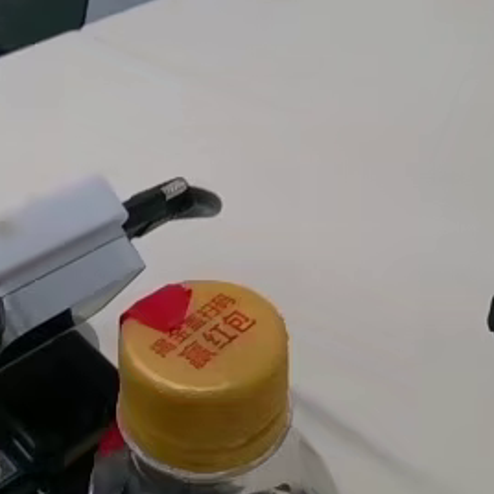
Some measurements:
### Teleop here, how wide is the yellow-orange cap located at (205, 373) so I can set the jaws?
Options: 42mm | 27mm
27mm

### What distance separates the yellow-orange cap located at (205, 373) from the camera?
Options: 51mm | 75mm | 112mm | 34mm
112mm

